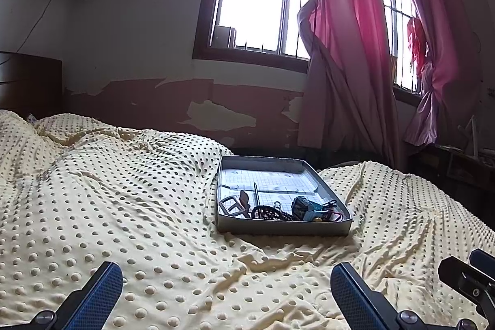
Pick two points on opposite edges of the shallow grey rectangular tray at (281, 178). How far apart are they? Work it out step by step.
Physical span ≈ 27.3 cm
Edges: (216, 193), (340, 200)
Span in pixels = √((340 - 216)² + (200 - 193)²) = 124 px
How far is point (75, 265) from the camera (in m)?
0.222
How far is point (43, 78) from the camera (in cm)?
103.2
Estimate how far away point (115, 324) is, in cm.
18.0
